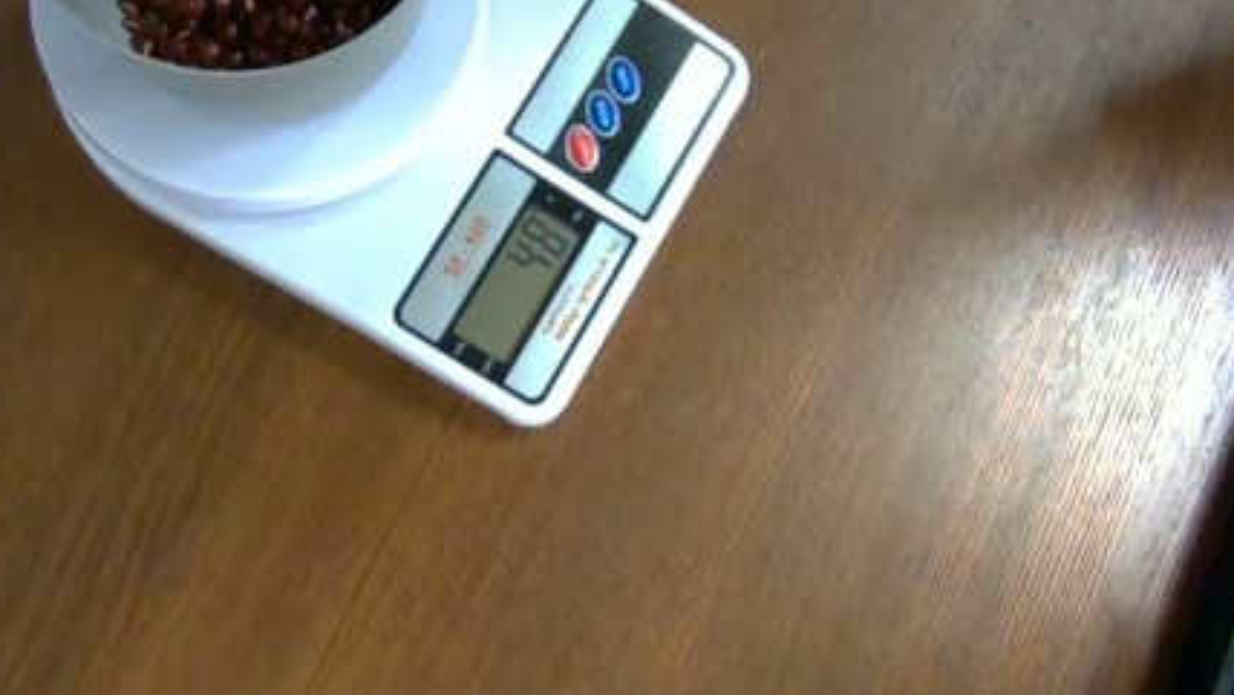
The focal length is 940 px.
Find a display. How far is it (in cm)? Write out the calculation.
Position in the image: (540, 249)
Endpoints: (480, 347), (557, 218)
Size in pixels = sqrt((557 - 480)^2 + (347 - 218)^2) = 150 px
Actual size: about 5.0 cm
Depth = focal length * actual size / size in pixels = 940 * 5.0 / 150 = 31.3 cm
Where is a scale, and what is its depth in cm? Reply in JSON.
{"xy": [451, 197], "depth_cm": 30.4}
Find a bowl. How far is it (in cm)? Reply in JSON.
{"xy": [367, 56], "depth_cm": 25.8}
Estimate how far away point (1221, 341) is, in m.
0.34
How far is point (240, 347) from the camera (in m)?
0.32
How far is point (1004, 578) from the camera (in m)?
0.32
